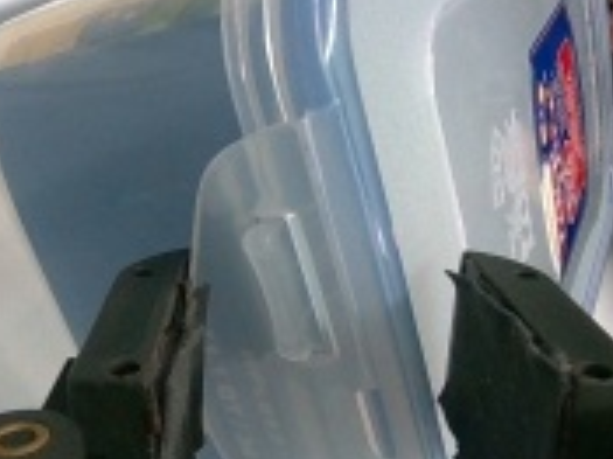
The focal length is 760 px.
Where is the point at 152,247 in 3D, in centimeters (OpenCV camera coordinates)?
(-2.7, 0.3, 13.0)

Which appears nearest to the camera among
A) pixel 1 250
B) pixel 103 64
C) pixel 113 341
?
pixel 113 341

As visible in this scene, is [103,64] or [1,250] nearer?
[103,64]

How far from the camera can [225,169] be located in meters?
0.100

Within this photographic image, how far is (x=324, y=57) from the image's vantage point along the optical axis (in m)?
0.092

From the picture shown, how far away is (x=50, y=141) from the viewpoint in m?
0.129

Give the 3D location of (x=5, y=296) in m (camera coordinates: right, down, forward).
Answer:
(-0.062, 0.014, 0.151)

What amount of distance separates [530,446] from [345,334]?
1.17 inches

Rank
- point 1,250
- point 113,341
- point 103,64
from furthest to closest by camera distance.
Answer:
point 1,250 → point 103,64 → point 113,341

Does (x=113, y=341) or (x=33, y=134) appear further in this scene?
(x=33, y=134)

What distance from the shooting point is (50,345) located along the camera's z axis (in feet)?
0.502

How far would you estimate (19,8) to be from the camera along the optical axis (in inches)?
7.49

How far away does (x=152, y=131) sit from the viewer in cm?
11.5

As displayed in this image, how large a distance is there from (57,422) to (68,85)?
2.58 inches

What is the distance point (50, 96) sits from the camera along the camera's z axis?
12.3 centimetres

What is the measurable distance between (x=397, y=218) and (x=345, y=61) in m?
0.021

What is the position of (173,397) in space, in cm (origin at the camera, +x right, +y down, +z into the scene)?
(-1.5, 1.9, 8.2)

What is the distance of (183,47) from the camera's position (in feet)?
0.341

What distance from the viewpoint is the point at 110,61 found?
0.113 m

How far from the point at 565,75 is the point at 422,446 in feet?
0.471

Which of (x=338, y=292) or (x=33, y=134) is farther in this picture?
(x=33, y=134)

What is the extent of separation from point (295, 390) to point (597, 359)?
0.155 ft
